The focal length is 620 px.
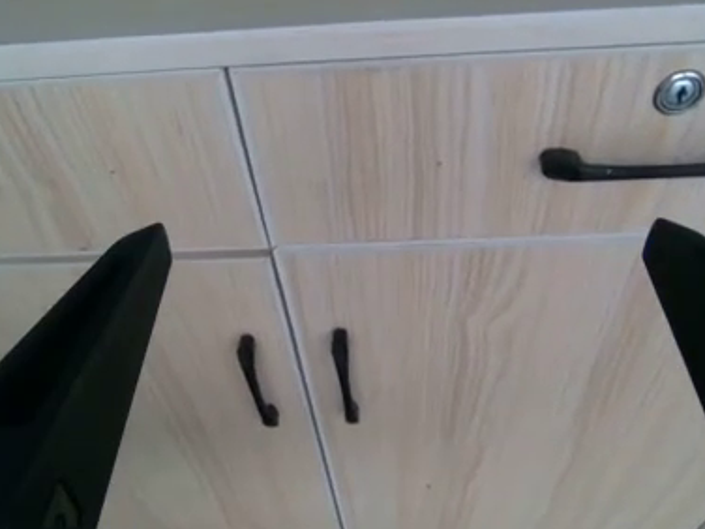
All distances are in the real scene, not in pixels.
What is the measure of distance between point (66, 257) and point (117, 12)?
0.187 m

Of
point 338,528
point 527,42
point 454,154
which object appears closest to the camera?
point 527,42

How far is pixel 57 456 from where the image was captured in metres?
0.075

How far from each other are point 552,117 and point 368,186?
4.44 inches

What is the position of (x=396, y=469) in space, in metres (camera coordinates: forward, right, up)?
(0.665, 0.048, -0.223)

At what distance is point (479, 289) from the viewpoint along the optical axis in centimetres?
46.5

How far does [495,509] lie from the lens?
29.58 inches

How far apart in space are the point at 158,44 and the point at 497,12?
0.537ft

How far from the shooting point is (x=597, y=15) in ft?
0.946

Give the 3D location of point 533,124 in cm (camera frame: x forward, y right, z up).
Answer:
(34.0, 10.1, 7.8)

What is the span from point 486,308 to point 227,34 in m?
0.289

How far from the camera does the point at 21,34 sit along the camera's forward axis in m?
0.306

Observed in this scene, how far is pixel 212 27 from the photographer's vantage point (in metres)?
0.297

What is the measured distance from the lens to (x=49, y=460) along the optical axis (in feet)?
0.238

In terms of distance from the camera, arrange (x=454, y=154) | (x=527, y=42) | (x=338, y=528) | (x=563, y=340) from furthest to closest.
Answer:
(x=338, y=528)
(x=563, y=340)
(x=454, y=154)
(x=527, y=42)

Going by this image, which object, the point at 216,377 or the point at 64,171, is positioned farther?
the point at 216,377

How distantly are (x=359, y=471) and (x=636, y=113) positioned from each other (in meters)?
0.476

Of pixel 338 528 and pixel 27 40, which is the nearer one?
pixel 27 40

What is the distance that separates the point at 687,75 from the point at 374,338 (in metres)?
0.296

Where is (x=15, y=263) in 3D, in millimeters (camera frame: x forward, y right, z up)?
(437, -238, 1)

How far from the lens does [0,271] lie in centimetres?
44.3

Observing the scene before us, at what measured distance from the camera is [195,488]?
0.714m
